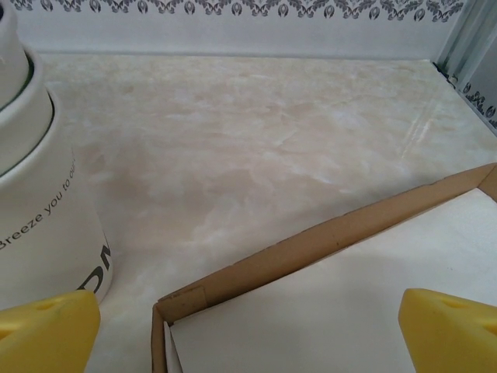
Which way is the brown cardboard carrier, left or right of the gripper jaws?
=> Right.
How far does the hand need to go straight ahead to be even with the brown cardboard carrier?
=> 0.051 m.
